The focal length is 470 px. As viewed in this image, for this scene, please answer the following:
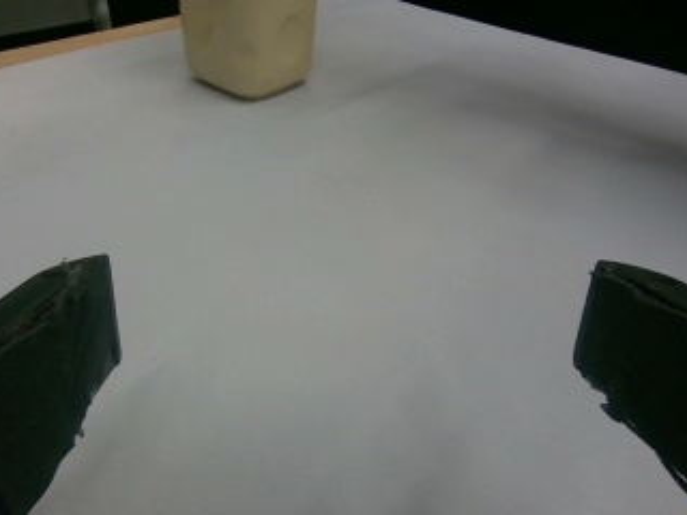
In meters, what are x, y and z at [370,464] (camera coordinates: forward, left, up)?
(0.156, -0.009, -0.069)

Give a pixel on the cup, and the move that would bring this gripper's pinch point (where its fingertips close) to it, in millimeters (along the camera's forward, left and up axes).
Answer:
[250,43], offset (208, 65, 158)

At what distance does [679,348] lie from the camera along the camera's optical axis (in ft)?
0.239

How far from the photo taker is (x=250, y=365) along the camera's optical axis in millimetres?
177

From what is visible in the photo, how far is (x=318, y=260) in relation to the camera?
0.228m

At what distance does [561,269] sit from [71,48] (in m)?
0.434

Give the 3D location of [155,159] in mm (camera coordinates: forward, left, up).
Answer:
(278, 116, 60)

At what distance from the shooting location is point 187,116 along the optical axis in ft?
1.062

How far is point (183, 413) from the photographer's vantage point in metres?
0.159

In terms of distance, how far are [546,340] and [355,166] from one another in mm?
153

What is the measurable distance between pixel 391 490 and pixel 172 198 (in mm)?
183

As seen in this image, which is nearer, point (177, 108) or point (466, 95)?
point (177, 108)

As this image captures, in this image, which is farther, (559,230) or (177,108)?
(177,108)

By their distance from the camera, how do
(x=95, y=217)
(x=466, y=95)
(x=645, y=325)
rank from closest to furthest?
(x=645, y=325) < (x=95, y=217) < (x=466, y=95)

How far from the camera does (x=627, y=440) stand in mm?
177

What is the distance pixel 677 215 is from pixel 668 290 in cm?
27.0

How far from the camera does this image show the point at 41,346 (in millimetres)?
62

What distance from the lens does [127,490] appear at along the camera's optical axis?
0.451ft
